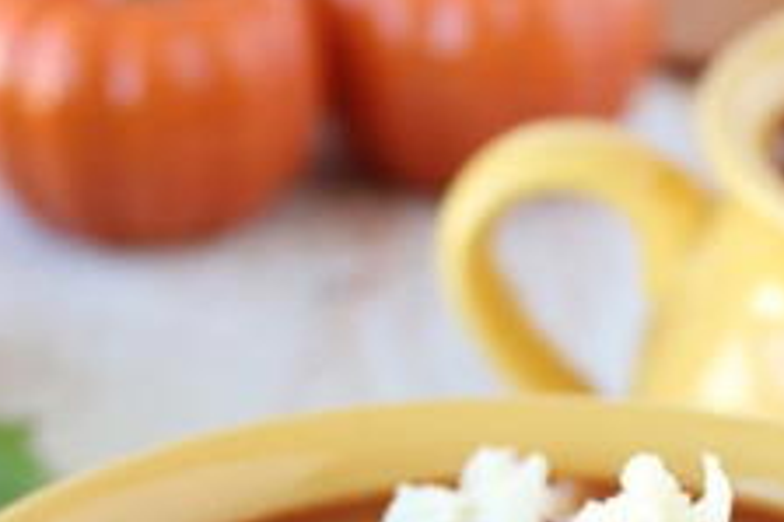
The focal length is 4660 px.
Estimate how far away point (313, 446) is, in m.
0.464
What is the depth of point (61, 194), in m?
0.691
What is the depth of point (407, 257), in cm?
70.4
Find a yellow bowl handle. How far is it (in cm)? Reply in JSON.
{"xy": [533, 176], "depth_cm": 56.1}
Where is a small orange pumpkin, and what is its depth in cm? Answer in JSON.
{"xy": [138, 75], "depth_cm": 67.8}
